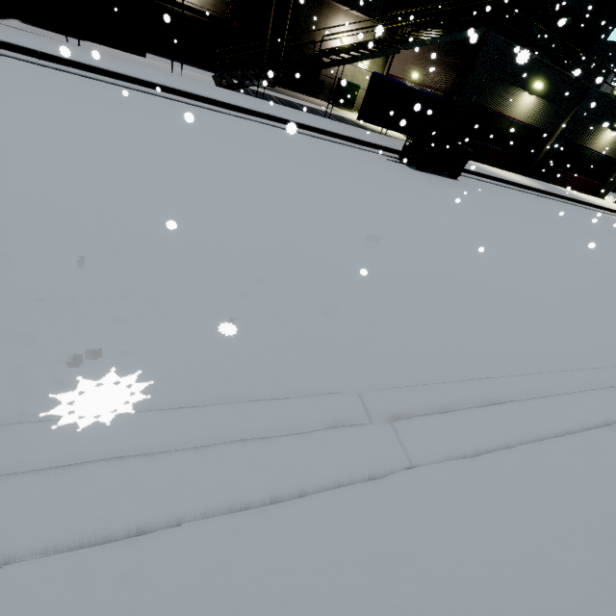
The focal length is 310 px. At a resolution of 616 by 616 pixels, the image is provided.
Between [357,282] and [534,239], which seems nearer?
[357,282]

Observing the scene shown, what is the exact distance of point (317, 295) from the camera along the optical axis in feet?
12.2

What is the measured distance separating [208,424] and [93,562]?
863mm

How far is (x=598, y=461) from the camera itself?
2605 mm

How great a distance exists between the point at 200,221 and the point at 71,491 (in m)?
3.52

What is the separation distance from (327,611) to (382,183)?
922 cm

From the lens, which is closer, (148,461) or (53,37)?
(148,461)

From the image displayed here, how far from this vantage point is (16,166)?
13.3 feet

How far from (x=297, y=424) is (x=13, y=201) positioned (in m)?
4.02

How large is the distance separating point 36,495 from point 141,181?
451cm

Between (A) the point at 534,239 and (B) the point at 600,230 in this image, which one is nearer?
(A) the point at 534,239

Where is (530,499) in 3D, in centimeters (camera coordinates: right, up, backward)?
(156, -134, -215)

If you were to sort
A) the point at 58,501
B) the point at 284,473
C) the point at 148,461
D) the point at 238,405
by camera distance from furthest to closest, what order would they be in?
the point at 238,405
the point at 284,473
the point at 148,461
the point at 58,501

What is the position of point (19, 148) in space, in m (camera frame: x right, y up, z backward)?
(-4.14, 2.29, -4.43)

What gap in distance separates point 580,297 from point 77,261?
853 centimetres

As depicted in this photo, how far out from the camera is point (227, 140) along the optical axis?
7.75 meters

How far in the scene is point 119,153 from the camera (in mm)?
5273

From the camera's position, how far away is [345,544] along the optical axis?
1.64 m

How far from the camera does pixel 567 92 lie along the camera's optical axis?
50.6ft

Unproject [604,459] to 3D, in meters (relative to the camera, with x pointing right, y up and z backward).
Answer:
(2.56, -1.31, -2.65)

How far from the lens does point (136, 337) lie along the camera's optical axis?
2.56 meters

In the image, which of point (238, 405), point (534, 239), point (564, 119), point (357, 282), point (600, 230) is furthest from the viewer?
point (564, 119)

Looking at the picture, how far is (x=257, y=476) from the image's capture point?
1728mm
